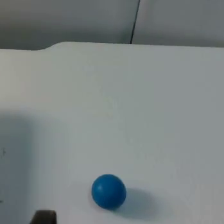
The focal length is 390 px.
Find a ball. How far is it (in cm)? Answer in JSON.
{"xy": [108, 190], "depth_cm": 46.4}
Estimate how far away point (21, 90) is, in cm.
63.0
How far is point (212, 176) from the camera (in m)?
0.530
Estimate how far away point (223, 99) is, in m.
0.624
